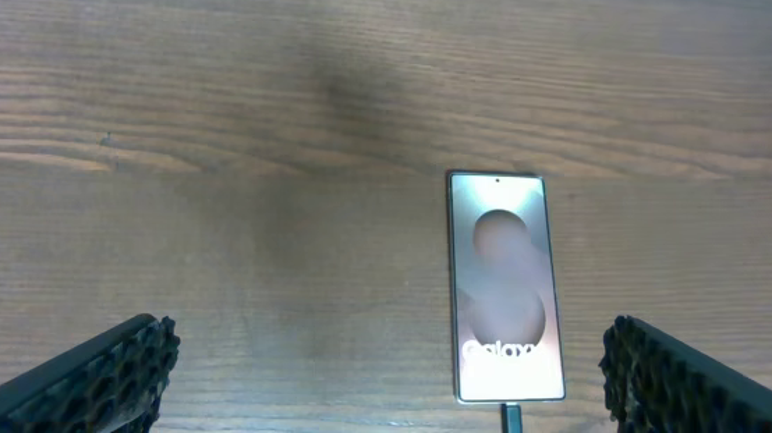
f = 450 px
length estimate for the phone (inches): 6
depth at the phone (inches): 12
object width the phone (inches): 3
